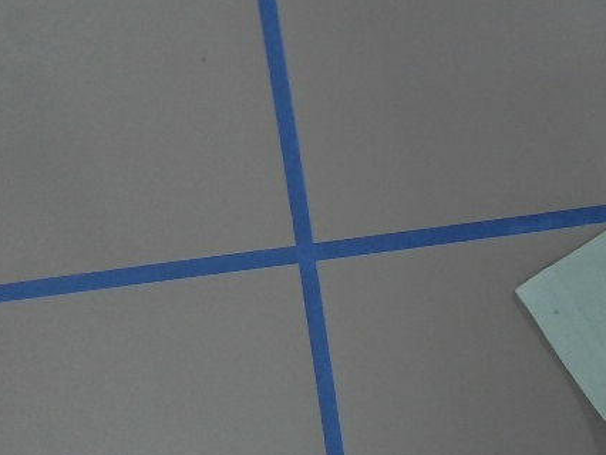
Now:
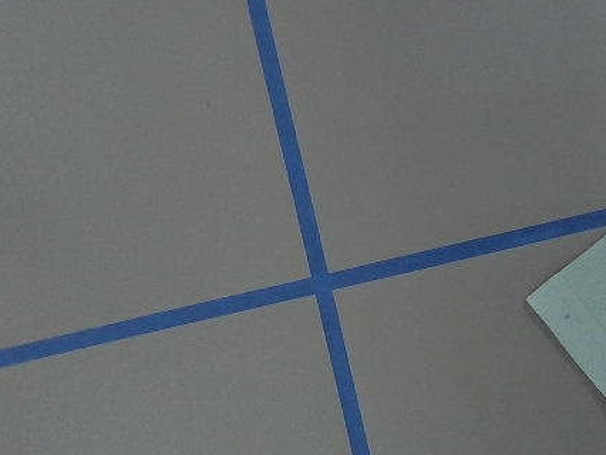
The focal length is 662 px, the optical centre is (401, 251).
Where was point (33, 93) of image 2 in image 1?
[90, 17]
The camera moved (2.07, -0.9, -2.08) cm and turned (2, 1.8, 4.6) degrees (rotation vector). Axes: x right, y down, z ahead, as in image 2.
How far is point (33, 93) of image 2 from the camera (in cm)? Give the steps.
In image 1: (90, 17)
Lens distortion: small
With the camera's turn undone = (90, 17) rotated by (-2, -1.8, -4.6) degrees = (51, 66)
Disparity in y = 66 - 93 = -27 px
Pixels from centre = 66 - 251 = -185 px
Depth = (focal length · move down - pixels from centre · move ahead) / disparity = (662 · (-0.9) - (-185) · (-2.08)) / (-27) = (-595.8 - 384.8) / (-27) = -980.6 / (-27) = 36.3 cm
